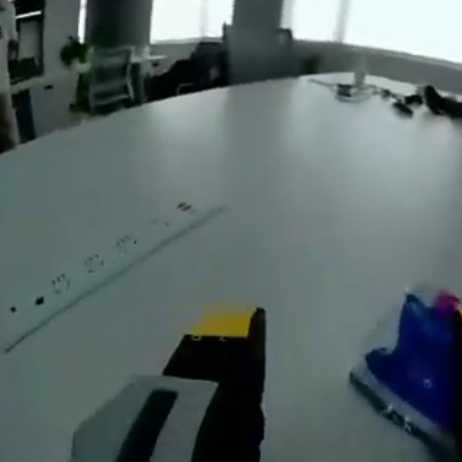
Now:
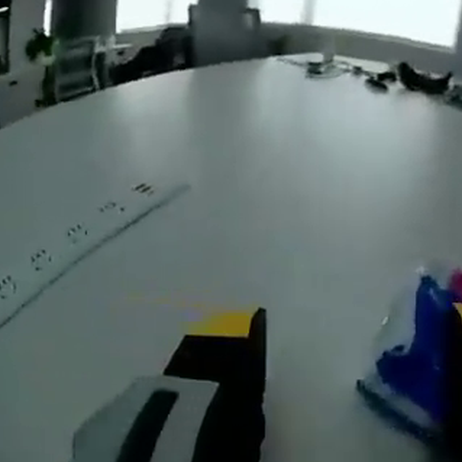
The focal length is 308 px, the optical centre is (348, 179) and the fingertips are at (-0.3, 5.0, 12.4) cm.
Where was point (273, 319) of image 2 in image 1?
[274, 324]
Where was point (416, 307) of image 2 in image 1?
[400, 321]
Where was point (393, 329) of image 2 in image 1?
[380, 337]
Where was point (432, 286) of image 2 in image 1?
[416, 303]
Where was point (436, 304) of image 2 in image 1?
[420, 319]
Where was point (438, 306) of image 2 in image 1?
[421, 321]
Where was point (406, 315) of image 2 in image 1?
[392, 326]
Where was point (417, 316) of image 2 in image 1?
[401, 329]
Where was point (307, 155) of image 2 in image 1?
[332, 180]
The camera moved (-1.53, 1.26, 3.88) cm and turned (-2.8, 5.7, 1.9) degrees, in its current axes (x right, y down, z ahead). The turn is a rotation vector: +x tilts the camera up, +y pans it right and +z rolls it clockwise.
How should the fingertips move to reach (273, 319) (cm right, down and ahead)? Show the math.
Same point in image 1: (274, 324)
Lens distortion: too large to triangulate
Depth by eye: about 15.8 cm
Right of the camera: about -4.3 cm
Down from the camera: about 8.0 cm
From the fingertips = (right, down, depth) - fingertips = (-4.3, 8.0, 15.8) - (-0.3, 5.0, 12.4) = (-4.0, 3.0, 3.4) cm
Would the fingertips close on that exact spot? no
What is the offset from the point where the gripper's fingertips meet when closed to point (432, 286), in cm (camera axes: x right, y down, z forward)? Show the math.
Same point in image 1: (416, 303)
Lens distortion: significant, but it mostly cancels in the depth
Without the rotation = (416, 303) rotated by (2.8, -5.7, -1.9) degrees = (387, 282)
Parallax in x = 387 - 432 = -45 px
Pixels from centre = 387 - 348 = 39 px
Depth = (focal length * move right - pixels from centre * move ahead) / parallax = (308 * (-1.53) - 39 * 3.88) / (-45) = (-471.24 - 151.32) / (-45) = -622.56 / (-45) = 13.8 cm
Right of the camera: about 4.0 cm
Down from the camera: about 5.1 cm
From the fingertips = (right, down, depth) - fingertips = (4.0, 5.1, 13.8) - (-0.3, 5.0, 12.4) = (4.3, 0.1, 1.4) cm
Would the fingertips close on that exact spot? maybe
